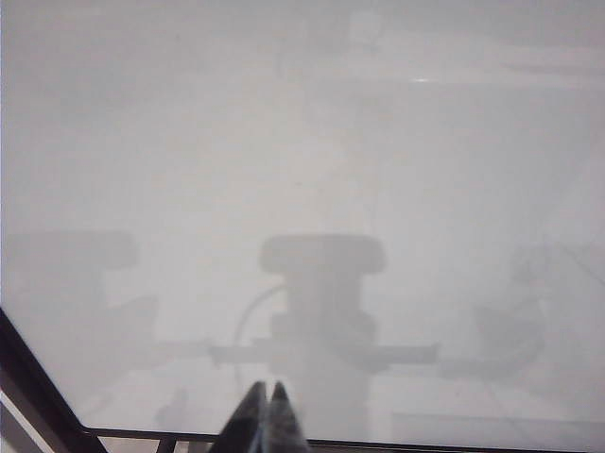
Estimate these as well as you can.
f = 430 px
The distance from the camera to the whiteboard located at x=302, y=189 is 0.25m.
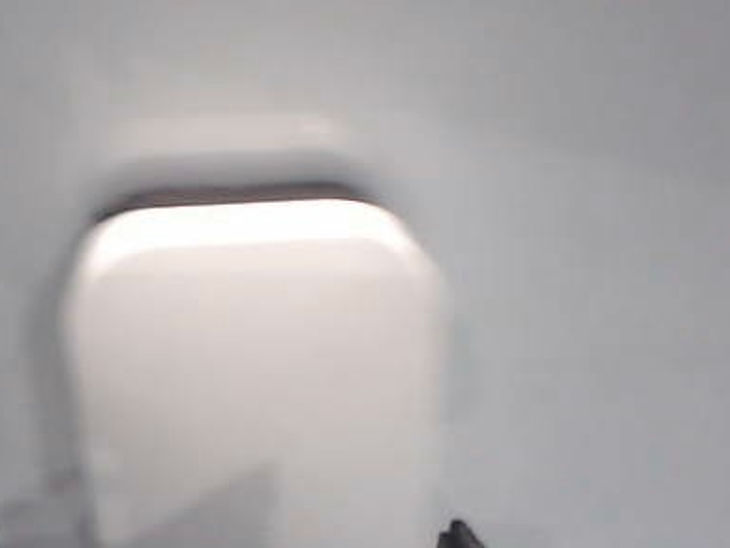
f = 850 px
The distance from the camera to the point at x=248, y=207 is 0.15m.
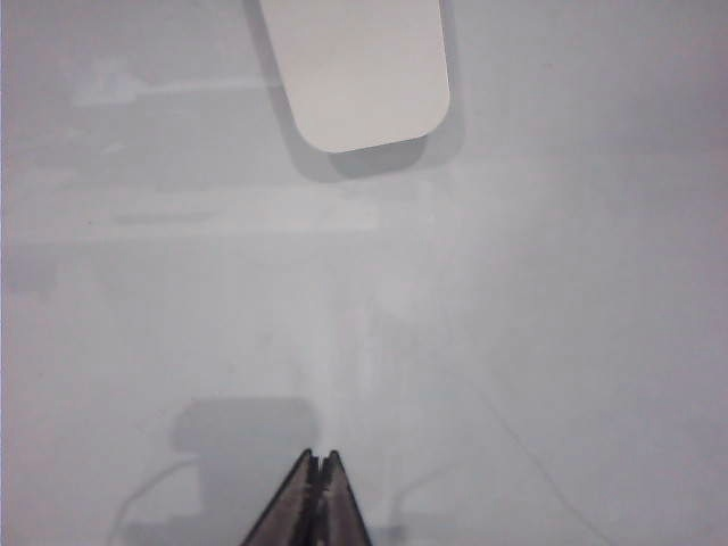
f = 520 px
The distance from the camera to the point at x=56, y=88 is 0.22m.
